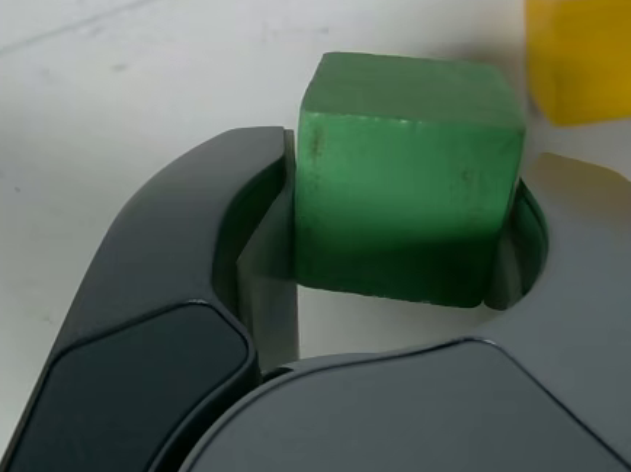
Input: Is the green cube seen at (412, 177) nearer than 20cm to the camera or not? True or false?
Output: true
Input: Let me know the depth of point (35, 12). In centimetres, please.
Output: Estimated at 22.0cm.
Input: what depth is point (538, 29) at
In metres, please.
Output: I'd say 0.192m.
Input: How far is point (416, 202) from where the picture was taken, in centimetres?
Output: Estimated at 9.8cm.
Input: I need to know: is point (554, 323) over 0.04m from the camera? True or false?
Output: true
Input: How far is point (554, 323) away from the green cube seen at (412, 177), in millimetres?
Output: Approximately 36mm.
